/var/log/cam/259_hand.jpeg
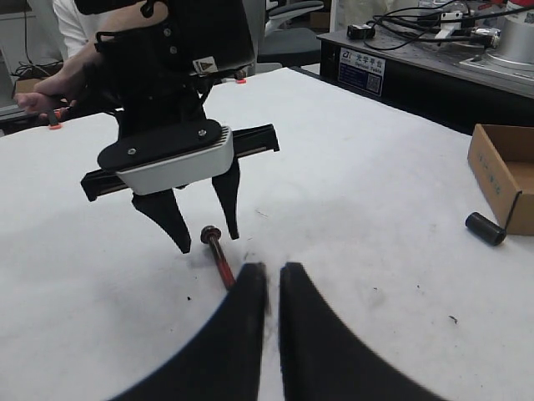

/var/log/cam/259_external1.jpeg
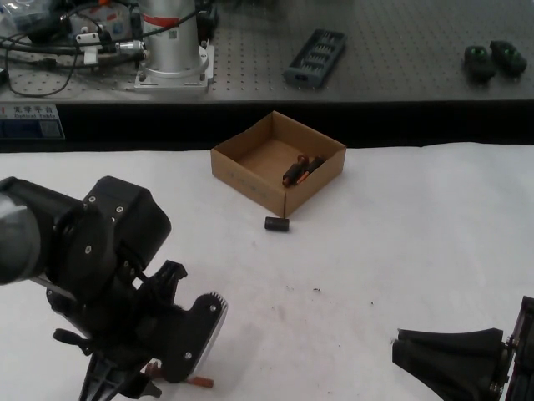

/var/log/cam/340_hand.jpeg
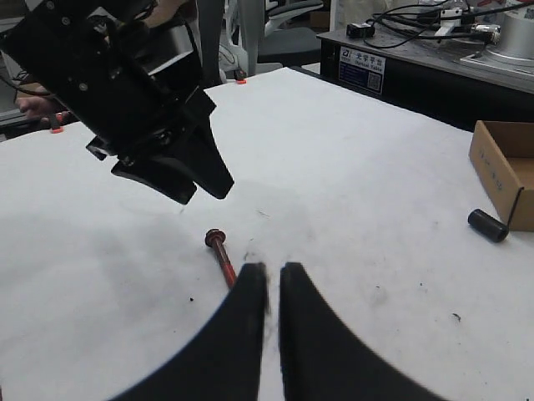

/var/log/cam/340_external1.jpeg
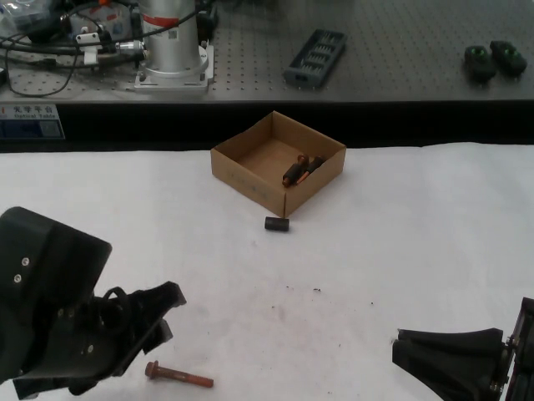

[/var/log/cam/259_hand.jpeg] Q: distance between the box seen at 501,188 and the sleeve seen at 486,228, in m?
~0.052 m.

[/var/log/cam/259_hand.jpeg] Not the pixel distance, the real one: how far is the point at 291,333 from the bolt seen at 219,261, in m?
~0.293 m.

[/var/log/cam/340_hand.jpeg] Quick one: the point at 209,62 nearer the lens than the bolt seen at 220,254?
No.

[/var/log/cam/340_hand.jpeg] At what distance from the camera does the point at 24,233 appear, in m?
~0.429 m.

